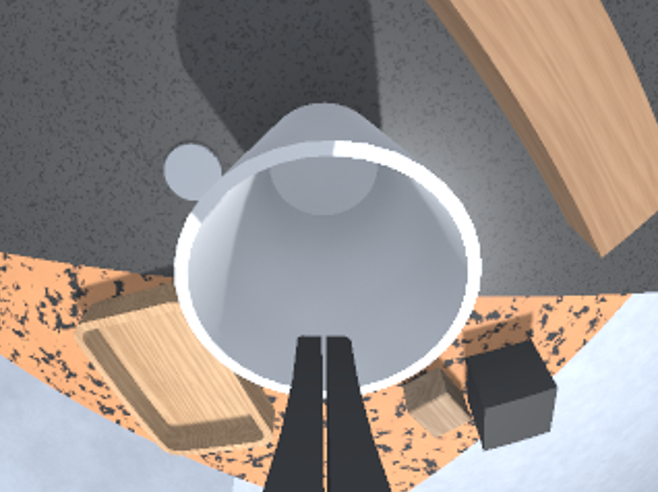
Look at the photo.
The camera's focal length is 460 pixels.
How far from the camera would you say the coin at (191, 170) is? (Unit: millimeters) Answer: 174 mm.
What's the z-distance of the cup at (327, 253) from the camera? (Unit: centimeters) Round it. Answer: 16 cm.
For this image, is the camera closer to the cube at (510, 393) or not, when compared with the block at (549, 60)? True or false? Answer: False.
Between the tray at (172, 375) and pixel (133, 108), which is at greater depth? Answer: The tray at (172, 375).
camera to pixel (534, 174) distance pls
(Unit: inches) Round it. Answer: 7 in.
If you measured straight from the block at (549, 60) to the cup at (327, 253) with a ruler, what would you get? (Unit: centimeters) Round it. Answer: 10 cm.
